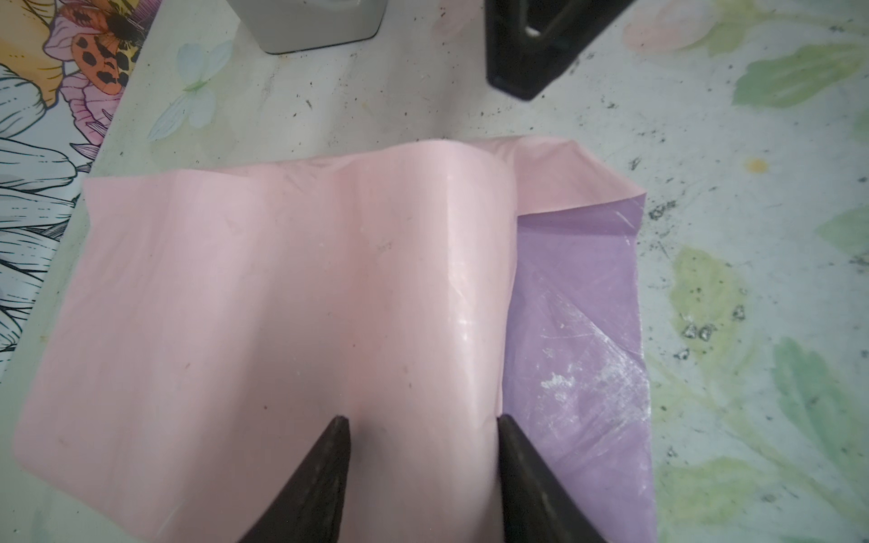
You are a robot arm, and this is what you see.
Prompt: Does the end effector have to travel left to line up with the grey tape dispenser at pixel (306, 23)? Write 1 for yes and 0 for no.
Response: 1

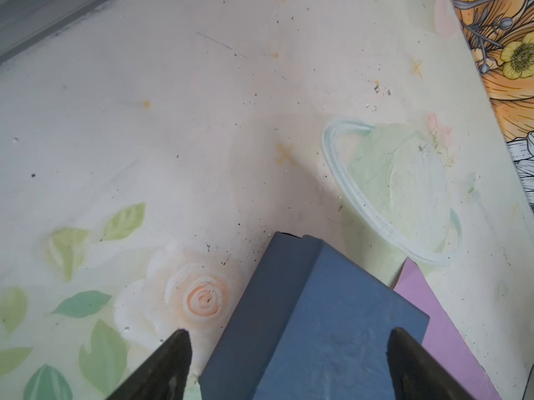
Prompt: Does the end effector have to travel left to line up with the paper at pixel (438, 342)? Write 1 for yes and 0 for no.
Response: 0

